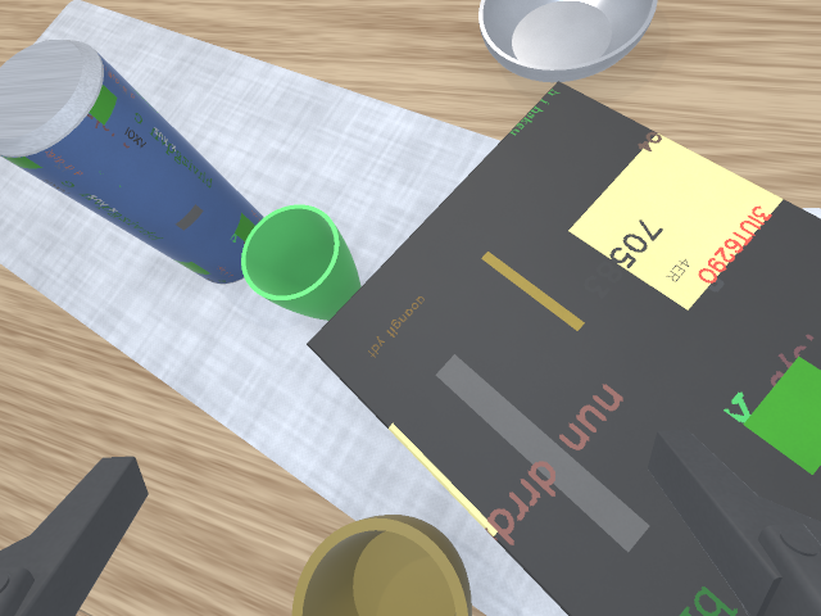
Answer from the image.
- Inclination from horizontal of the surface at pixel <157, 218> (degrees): 90
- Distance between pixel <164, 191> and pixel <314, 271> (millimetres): 85
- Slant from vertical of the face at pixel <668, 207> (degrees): 90
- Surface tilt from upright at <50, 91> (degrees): 90
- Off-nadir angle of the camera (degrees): 22
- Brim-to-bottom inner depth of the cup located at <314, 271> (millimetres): 59
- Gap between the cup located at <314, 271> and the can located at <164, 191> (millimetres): 30
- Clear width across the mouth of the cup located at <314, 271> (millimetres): 44
